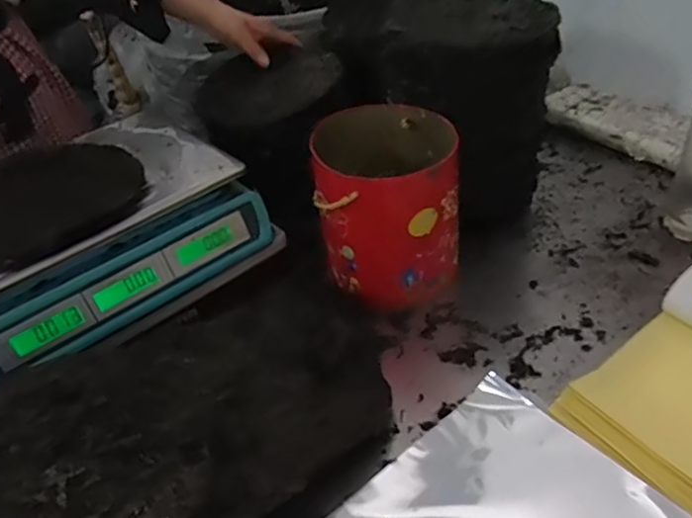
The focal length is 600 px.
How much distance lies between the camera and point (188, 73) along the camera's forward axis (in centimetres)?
107.6

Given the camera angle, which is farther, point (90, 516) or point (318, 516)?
point (318, 516)

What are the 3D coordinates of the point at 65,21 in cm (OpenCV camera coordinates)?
(-62.9, -53.6, 137.7)

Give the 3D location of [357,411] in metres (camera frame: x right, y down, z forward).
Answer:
(0.011, 0.141, 0.552)

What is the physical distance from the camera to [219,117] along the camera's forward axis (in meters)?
0.807

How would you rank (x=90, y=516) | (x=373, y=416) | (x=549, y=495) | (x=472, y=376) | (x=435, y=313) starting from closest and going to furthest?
(x=90, y=516)
(x=549, y=495)
(x=373, y=416)
(x=472, y=376)
(x=435, y=313)

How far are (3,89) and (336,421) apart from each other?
0.593 metres

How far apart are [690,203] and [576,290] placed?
23.1 centimetres

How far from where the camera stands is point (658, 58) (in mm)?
995

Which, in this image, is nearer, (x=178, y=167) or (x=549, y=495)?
(x=549, y=495)

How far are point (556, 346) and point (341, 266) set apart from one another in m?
0.254

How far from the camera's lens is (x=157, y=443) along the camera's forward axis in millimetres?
428

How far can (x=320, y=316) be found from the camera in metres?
0.616

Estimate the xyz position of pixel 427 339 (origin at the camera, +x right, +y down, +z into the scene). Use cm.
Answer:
(9.0, 9.0, 66.1)

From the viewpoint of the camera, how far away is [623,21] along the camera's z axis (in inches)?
39.40

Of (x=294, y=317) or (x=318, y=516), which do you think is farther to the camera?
(x=294, y=317)

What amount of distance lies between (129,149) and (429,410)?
0.447 meters

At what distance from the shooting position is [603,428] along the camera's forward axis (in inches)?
20.70

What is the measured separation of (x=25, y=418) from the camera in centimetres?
44.1

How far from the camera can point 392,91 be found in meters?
0.730

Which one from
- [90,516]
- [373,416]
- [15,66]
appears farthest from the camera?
[15,66]

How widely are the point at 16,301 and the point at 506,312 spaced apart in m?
0.505

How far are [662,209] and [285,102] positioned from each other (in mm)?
528
